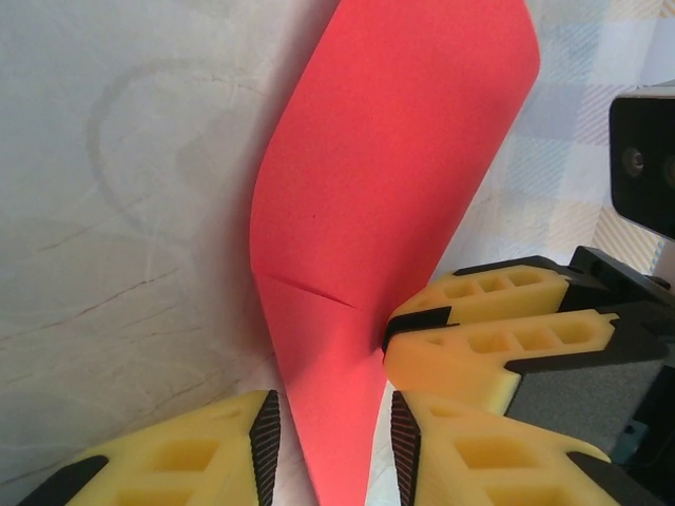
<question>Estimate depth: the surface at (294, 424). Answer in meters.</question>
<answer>about 0.116 m</answer>
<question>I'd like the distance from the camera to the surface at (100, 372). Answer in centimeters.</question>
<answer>about 6.8 cm</answer>
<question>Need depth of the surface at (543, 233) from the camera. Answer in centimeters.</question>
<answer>about 31.5 cm</answer>
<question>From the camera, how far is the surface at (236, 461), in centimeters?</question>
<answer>about 6.1 cm</answer>
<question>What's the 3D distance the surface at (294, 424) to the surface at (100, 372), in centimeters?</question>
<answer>about 6.2 cm</answer>
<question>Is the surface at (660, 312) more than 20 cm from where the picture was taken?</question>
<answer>no</answer>
